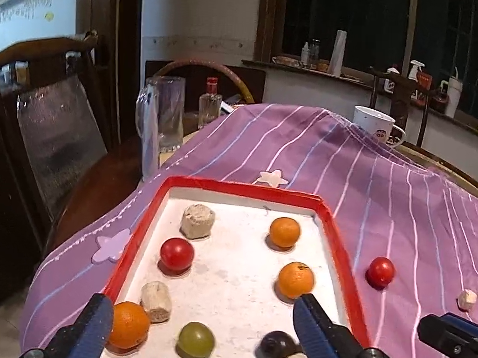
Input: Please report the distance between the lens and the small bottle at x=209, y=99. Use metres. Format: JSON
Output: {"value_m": 0.663}
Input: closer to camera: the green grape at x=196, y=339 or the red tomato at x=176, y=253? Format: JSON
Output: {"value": "green grape"}
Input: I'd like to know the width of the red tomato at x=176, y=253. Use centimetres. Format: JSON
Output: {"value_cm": 3.1}
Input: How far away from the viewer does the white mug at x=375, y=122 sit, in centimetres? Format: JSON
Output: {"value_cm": 52.3}
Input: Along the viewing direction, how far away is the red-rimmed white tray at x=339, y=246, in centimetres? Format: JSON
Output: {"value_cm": 27.2}
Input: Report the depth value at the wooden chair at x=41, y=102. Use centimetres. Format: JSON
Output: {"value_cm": 49.4}
